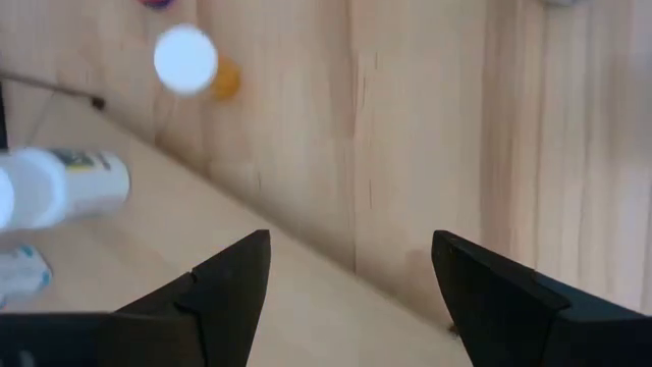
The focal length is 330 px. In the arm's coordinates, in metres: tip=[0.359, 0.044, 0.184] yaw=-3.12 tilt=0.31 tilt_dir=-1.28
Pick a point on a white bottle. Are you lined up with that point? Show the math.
White bottle: pixel (62, 184)
Where the gripper would land: (353, 193)
Error right in the picture ≈ -0.177 m
Error up in the picture ≈ 0.014 m
Picture right, in the arm's axes = (cos(yaw), sin(yaw)) = (cos(-3.12), sin(-3.12)) = (-1.000, -0.022)
Picture up, in the arm's axes = (-sin(yaw), cos(yaw)) = (0.022, -1.000)
Move = error right × picture right + error up × picture up = -0.177 × (-1.000, -0.022) + 0.014 × (0.022, -1.000) = (0.177, -0.010) m
New position = tip + move = (0.359, 0.044) + (0.177, -0.010) = (0.536, 0.034) m
Distance to move = √(0.177² + (-0.010)²) = 0.177 m
Lined up (within 0.02 m)? 0.177 ≥ 0.02, so no
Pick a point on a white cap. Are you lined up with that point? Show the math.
White cap: pixel (184, 51)
Where the gripper would land: (353, 193)
Error right in the picture ≈ -0.120 m
Error up in the picture ≈ 0.106 m
Picture right, in the arm's axes = (cos(yaw), sin(yaw)) = (cos(-3.12), sin(-3.12)) = (-1.000, -0.022)
Picture up, in the arm's axes = (-sin(yaw), cos(yaw)) = (0.022, -1.000)
Move = error right × picture right + error up × picture up = -0.120 × (-1.000, -0.022) + 0.106 × (0.022, -1.000) = (0.122, -0.103) m
New position = tip + move = (0.359, 0.044) + (0.122, -0.103) = (0.481, -0.059) m
Distance to move = √(0.122² + (-0.103)²) = 0.160 m
Lined up (within 0.02 m)? 0.160 ≥ 0.02, so no
